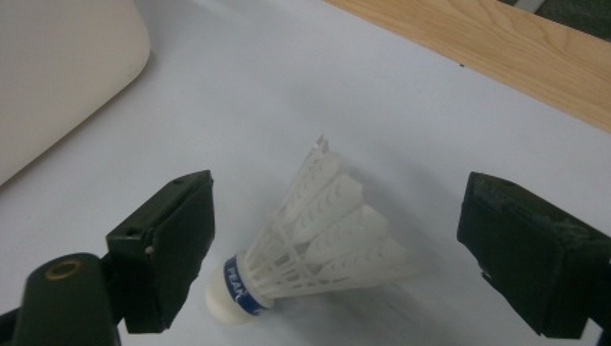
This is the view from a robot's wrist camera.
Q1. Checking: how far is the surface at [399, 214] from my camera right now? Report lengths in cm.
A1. 15.5 centimetres from the camera.

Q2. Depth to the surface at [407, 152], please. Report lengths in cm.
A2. The depth is 16.9 centimetres.

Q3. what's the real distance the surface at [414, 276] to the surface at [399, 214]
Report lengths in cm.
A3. approx 3.0 centimetres

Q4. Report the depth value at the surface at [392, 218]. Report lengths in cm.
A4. 15.4 centimetres or so.

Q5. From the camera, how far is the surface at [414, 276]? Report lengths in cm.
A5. Approximately 14.2 centimetres.

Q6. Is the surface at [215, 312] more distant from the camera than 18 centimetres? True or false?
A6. false

